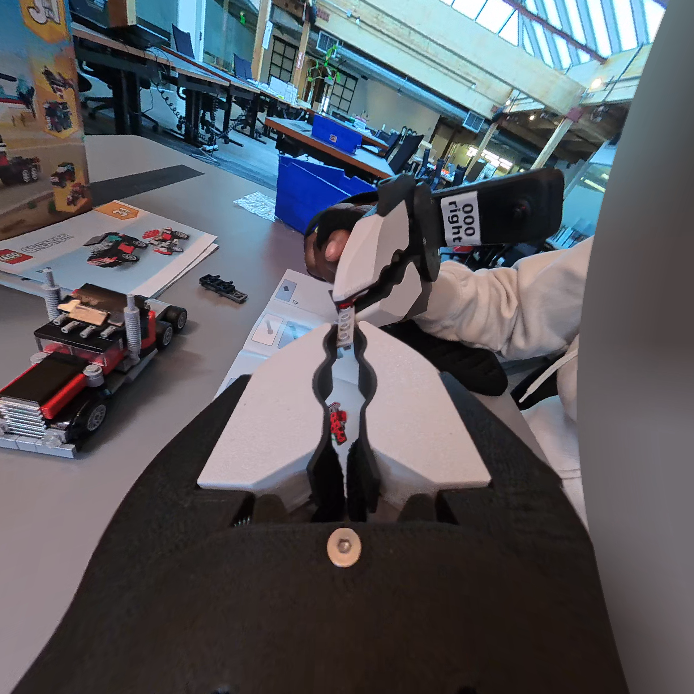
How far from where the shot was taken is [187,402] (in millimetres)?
204

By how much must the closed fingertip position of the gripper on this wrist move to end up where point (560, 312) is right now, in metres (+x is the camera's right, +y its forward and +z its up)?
(0.256, 0.206, 0.032)

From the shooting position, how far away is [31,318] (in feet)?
0.684

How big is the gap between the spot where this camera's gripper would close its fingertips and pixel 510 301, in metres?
0.314

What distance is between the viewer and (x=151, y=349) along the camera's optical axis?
20.1 cm

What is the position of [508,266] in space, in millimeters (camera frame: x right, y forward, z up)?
(1526, 2747, 762)

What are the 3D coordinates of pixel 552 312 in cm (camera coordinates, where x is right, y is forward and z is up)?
(24.9, 35.4, 4.2)

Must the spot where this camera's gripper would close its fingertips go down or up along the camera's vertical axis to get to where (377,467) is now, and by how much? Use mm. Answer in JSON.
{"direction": "down", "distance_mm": 38}

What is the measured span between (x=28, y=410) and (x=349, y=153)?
74.70 inches

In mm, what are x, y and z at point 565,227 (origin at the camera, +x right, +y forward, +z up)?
(3579, 4762, 1960)

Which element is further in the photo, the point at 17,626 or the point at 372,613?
the point at 17,626

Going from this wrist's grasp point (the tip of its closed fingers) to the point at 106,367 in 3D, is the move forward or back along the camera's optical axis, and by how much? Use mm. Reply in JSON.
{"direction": "forward", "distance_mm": 22}

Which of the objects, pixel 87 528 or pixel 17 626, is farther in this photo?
pixel 87 528

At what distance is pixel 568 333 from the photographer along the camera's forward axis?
1.187ft

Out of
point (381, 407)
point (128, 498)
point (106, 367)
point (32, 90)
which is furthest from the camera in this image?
point (32, 90)

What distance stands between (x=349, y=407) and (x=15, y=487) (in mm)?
199

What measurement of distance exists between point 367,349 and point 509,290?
343 mm

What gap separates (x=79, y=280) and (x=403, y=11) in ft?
24.387

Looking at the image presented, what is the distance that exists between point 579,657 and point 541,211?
21.8 cm

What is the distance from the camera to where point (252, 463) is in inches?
2.64

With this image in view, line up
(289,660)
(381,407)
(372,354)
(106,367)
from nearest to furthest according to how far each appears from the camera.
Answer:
(289,660) < (381,407) < (372,354) < (106,367)

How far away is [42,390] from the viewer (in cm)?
13.9

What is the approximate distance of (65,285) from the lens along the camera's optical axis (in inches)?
9.46

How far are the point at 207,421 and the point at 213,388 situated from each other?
0.156 metres

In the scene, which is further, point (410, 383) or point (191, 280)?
point (191, 280)

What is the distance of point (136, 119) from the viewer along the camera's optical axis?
254.1 centimetres

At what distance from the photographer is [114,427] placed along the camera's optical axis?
0.174 m
